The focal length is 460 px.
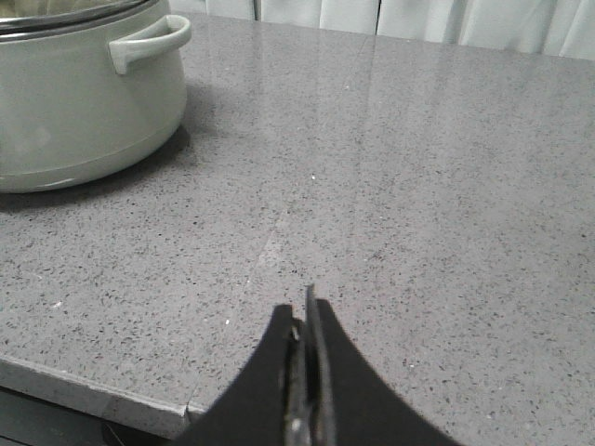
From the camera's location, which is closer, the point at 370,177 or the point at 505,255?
the point at 505,255

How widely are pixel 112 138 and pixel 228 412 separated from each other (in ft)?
1.090

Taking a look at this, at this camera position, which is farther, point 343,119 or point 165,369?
point 343,119

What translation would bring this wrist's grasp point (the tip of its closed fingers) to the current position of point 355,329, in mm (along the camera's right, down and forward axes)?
(35, 42, 173)

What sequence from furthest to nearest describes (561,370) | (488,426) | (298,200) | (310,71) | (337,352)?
(310,71), (298,200), (561,370), (488,426), (337,352)

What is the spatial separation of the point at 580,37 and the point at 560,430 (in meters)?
0.601

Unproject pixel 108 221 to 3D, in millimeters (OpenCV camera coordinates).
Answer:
(-146, 7, 361)

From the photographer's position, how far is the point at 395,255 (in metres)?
0.341

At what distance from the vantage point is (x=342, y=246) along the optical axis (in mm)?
347

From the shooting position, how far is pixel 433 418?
24.7 centimetres

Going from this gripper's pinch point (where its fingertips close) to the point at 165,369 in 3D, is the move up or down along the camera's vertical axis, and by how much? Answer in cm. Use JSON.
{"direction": "down", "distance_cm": 5.8}

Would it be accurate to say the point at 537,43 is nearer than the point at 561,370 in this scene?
No

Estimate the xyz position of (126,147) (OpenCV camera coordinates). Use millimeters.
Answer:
(-136, -53, 373)

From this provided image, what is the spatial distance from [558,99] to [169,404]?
548mm

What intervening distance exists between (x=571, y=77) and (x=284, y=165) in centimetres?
43.9

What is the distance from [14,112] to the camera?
12.39 inches

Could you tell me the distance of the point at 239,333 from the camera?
0.285 m

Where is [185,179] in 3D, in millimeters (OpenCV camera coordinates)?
(-97, -29, 407)

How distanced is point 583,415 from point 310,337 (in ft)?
0.773

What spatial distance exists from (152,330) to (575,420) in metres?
0.246

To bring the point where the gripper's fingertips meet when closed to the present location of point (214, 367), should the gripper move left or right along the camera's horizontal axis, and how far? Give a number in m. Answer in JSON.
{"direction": "left", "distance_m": 0.049}

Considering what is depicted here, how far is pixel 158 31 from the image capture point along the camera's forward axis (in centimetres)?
35.7

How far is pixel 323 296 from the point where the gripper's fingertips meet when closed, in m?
0.195

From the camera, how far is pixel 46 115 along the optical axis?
12.79 inches

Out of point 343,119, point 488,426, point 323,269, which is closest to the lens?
point 488,426

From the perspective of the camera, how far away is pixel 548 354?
0.280 metres

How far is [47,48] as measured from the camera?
11.97 inches
